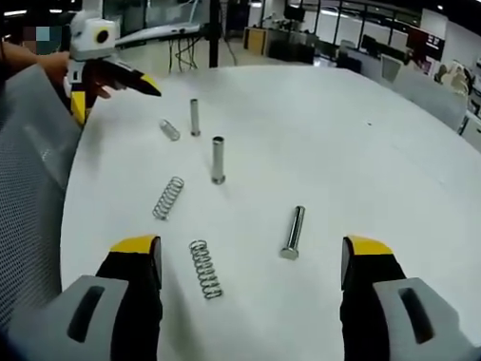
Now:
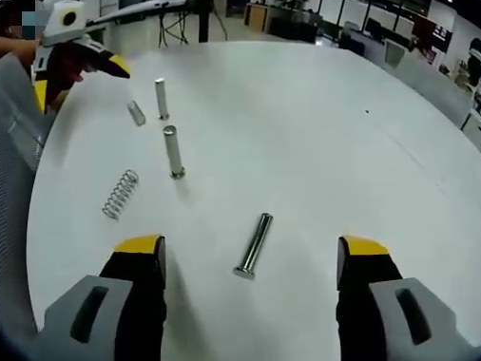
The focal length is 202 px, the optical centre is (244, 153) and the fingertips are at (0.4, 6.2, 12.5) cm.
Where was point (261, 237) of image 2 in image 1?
[299, 224]
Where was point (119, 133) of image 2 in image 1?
[152, 148]
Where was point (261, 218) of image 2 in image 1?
[296, 210]
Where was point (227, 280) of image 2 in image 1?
[273, 262]
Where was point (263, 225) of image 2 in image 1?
[299, 215]
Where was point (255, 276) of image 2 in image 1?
[298, 256]
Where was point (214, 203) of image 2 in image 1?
[253, 202]
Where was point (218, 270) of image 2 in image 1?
[264, 254]
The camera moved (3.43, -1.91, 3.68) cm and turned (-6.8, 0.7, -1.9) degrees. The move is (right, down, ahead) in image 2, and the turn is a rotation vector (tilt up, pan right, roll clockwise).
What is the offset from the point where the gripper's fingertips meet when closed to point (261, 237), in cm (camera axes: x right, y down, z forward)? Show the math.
Same point in image 1: (299, 224)
Lens distortion: small
Corrected for the turn = (299, 224) rotated by (6.8, -0.7, 1.9) degrees = (293, 200)
Disparity in y = 200 - 237 = -37 px
Pixels from centre = 200 - 153 = 47 px
Depth = (focal length × move down - pixels from centre × move ahead) / disparity = (202 × (-1.91) - 47 × 3.68) / (-37) = (-385.82 - 172.96) / (-37) = -558.78 / (-37) = 15.1 cm
Right of the camera ≈ 1.4 cm
Down from the camera ≈ 6.7 cm
Offset = (right, down, depth) - fingertips = (1.4, 6.7, 15.1) - (0.4, 6.2, 12.5) = (1.0, 0.5, 2.6) cm
Would closing now pinch that exact spot? no
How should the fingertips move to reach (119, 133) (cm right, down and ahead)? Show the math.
Same point in image 1: (152, 148)
Lens distortion: too large to triangulate
Depth ≈ 23.6 cm
Right of the camera ≈ -17.0 cm
Down from the camera ≈ -2.8 cm
Offset = (right, down, depth) - fingertips = (-17.0, -2.8, 23.6) - (0.4, 6.2, 12.5) = (-17.4, -9.0, 11.1) cm
Would closing now pinch that exact spot? no
